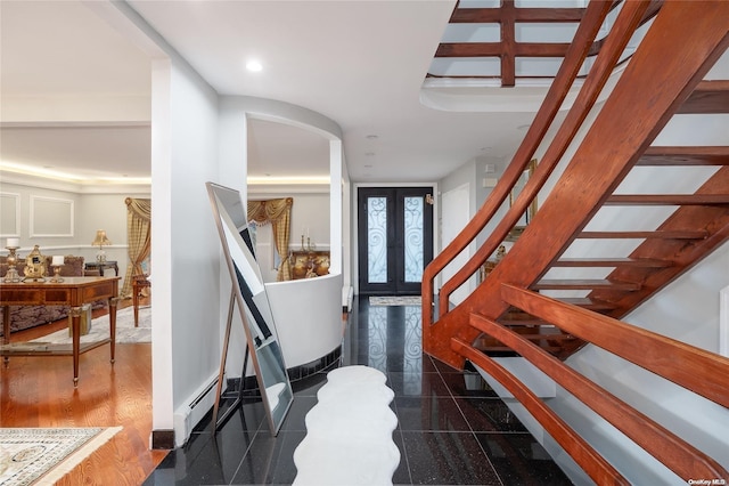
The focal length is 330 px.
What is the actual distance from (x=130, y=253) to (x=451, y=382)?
7308 millimetres

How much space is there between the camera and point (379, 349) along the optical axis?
3.63m

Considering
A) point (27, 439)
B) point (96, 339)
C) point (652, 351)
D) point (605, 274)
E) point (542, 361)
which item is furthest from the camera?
point (96, 339)

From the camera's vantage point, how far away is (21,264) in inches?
181

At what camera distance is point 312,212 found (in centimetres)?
751

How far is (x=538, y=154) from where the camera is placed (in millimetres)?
4145

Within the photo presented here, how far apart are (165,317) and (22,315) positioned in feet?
13.1

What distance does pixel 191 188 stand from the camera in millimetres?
2162

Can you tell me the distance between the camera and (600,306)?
222 cm

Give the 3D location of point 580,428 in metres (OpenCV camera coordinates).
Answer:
(1.83, 1.57, 2.84)

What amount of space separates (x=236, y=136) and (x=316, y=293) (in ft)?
4.79

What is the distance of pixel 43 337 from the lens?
4035 millimetres

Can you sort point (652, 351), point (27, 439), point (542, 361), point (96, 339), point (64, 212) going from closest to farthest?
1. point (652, 351)
2. point (542, 361)
3. point (27, 439)
4. point (96, 339)
5. point (64, 212)

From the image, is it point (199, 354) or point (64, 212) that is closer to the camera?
point (199, 354)

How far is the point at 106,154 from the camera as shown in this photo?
15.9ft

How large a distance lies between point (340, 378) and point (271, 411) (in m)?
0.85

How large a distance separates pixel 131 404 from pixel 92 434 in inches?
16.8

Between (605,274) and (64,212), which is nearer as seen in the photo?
(605,274)

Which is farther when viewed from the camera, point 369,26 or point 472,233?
point 472,233

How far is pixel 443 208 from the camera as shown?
6.52 metres

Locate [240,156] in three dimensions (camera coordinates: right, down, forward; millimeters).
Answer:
(-982, -683, 2650)

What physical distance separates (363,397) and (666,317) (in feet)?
6.63

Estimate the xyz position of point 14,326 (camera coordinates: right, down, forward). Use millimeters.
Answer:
(-4368, 1044, 4160)
